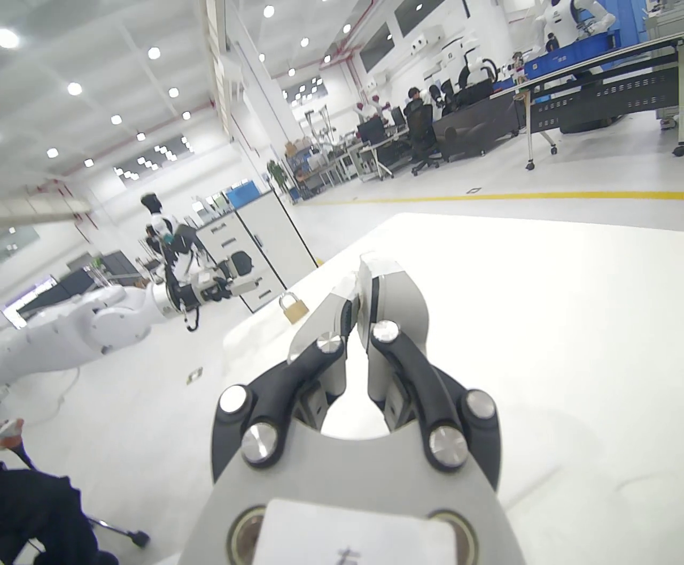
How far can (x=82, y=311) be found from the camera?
0.446 metres

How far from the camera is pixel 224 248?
1.904 m

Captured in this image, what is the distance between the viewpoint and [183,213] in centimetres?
589.7

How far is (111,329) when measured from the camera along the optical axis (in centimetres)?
47.3

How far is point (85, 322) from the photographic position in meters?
0.445

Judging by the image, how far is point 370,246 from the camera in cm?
67.9
